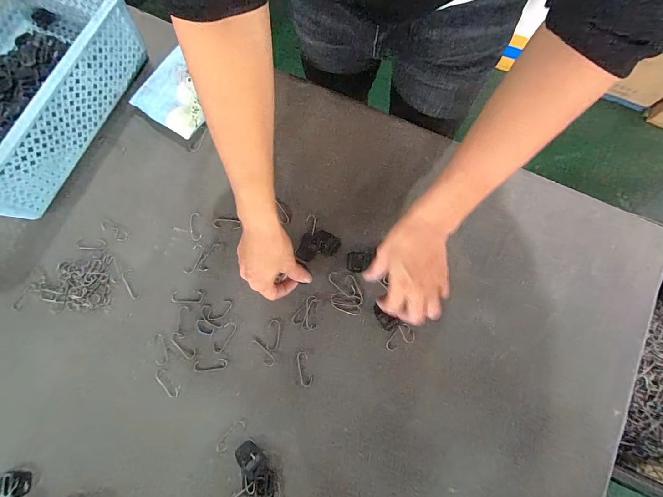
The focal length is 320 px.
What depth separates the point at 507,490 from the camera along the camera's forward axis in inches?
15.61

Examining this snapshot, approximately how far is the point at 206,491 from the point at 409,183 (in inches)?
19.14

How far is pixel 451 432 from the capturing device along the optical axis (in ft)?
1.342

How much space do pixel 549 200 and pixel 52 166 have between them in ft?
2.323

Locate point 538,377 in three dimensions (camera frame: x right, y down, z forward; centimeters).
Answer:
(27.5, 17.1, 42.6)

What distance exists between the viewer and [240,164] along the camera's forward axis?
31.8 cm

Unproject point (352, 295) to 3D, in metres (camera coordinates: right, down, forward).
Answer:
(0.029, 0.064, 0.444)

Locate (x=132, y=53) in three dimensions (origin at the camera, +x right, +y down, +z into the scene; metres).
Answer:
(-0.305, -0.298, 0.492)

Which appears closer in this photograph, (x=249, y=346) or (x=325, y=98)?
(x=249, y=346)

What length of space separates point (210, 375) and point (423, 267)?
310 millimetres

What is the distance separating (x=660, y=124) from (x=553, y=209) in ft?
3.778

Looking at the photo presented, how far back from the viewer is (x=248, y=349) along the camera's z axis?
43.0 centimetres

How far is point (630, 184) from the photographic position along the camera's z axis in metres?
1.226

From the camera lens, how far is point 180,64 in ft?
1.609

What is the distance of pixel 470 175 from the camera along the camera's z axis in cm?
28.9

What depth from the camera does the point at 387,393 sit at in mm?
415

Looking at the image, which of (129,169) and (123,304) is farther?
(129,169)

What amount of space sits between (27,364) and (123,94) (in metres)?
0.415

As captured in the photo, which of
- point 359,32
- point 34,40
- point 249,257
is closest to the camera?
point 249,257

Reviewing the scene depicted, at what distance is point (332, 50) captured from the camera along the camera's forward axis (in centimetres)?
47.5

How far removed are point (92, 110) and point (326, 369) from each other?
0.501m

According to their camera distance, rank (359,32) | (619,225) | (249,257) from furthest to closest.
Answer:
(619,225) > (359,32) > (249,257)

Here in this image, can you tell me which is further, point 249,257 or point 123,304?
point 123,304
